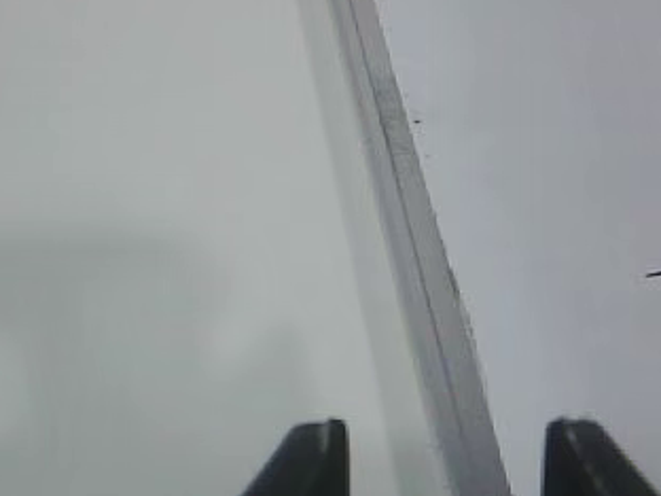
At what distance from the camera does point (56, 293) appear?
40.6 centimetres
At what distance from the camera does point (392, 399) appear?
36.6 centimetres
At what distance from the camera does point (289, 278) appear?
40.2 centimetres
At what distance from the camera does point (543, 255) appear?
39.6 centimetres
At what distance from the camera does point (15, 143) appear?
45.5 centimetres
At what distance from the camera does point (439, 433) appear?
35.5 centimetres
